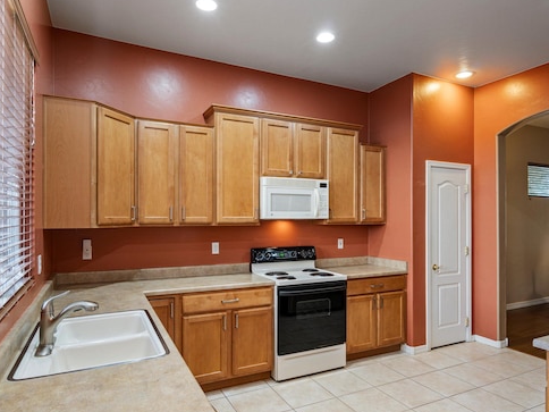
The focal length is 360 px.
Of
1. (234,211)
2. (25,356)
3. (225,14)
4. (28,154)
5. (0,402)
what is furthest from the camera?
(234,211)

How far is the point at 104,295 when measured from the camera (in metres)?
2.68

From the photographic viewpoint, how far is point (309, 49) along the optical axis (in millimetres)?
3430

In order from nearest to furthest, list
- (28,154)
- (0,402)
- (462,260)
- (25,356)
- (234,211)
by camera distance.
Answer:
(0,402) → (25,356) → (28,154) → (234,211) → (462,260)

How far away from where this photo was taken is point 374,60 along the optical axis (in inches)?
144

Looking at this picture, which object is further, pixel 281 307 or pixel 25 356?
pixel 281 307

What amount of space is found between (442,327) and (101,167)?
12.6 feet

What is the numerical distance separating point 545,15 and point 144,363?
3.60 m

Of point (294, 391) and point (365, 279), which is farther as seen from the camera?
point (365, 279)

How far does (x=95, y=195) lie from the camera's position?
8.63 ft

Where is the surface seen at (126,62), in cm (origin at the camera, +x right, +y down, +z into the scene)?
(-133, -128, 331)

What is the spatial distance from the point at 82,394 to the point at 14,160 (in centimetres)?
119

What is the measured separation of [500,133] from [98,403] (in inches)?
177

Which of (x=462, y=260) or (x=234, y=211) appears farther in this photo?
(x=462, y=260)

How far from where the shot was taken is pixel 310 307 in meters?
3.30

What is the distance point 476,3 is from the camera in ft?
8.80

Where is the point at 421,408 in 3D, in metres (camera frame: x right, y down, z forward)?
(1.14, 1.56, 2.75)

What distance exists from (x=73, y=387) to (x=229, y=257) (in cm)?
247

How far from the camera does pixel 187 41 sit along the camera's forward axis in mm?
3273

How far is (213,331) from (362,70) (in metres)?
3.03

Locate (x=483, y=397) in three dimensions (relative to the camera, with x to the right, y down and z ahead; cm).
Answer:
(172, 157, 292)

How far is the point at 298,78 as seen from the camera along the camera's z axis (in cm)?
412

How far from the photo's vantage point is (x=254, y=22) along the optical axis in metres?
2.96
